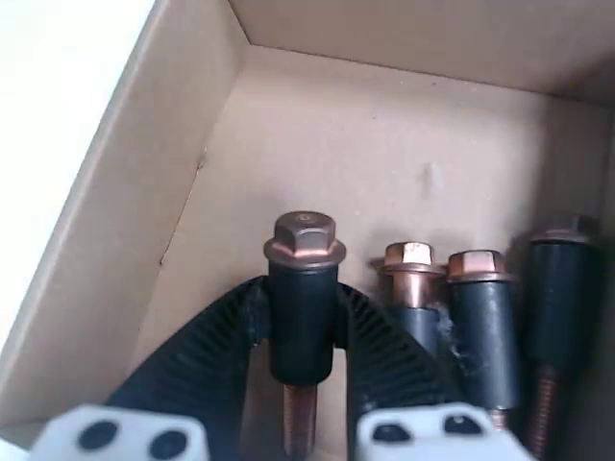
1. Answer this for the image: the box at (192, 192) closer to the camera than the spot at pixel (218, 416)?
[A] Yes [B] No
B
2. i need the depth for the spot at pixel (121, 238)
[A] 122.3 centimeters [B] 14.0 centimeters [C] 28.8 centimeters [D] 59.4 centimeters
B
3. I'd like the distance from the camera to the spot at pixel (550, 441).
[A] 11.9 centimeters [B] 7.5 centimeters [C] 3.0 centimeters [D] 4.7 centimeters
A
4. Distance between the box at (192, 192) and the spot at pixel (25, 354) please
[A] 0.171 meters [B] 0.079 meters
B
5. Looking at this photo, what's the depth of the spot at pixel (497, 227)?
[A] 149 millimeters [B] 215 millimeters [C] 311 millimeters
A
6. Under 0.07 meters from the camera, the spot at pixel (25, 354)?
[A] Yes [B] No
B
